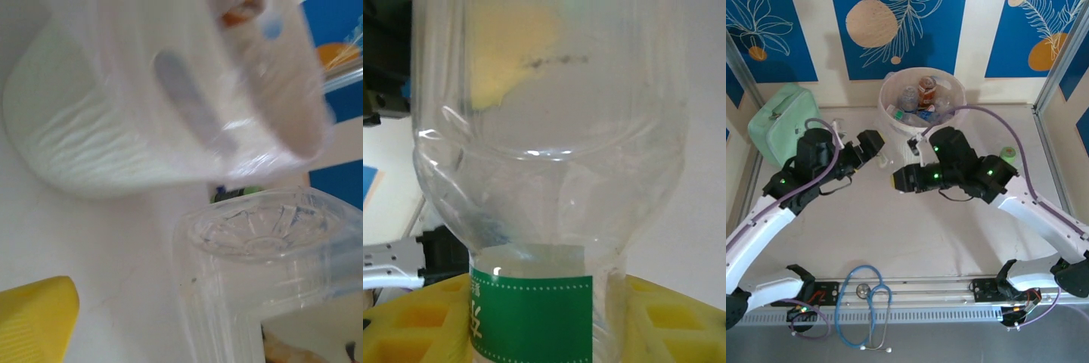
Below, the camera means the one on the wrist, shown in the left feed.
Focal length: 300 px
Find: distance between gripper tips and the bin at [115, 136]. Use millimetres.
195 mm.
